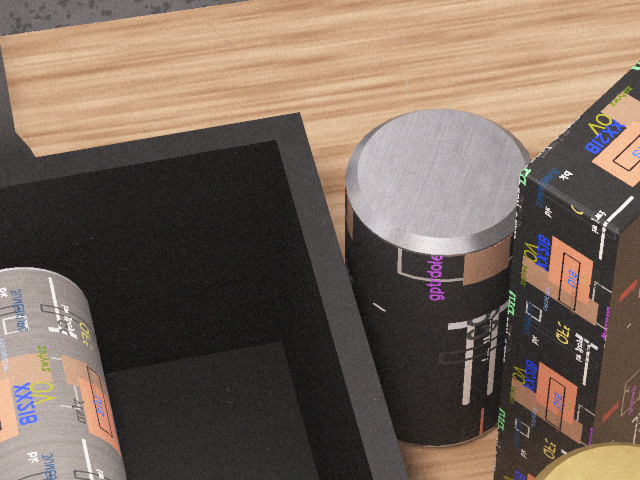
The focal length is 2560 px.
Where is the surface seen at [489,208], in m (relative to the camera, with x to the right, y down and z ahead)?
(0.057, -0.011, 0.867)

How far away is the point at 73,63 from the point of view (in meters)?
1.076

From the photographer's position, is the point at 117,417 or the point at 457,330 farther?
the point at 117,417

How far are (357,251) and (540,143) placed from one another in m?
0.184

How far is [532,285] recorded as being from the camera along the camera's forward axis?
837mm

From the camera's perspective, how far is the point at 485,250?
0.862m

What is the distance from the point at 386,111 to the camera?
3.472ft

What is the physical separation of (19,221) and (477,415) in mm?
183

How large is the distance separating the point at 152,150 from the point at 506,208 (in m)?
0.124

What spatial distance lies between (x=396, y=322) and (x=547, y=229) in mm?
101

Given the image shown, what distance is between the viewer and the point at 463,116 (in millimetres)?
893

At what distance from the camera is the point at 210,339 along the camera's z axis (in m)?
0.969

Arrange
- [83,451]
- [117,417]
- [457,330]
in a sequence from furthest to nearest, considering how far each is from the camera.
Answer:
[117,417], [457,330], [83,451]

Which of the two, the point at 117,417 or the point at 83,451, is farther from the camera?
the point at 117,417

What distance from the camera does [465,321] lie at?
0.890 m

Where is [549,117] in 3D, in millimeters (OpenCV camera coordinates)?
(95, -50, 1056)

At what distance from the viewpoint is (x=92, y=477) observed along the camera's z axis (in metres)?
0.807

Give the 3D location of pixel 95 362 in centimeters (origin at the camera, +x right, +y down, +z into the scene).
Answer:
(-7.5, 4.1, 85.6)

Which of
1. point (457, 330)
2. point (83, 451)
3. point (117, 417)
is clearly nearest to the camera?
point (83, 451)

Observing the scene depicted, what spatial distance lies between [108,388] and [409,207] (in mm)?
163

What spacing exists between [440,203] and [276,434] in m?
0.133

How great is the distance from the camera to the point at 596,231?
2.600 feet

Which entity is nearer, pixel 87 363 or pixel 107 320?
pixel 87 363
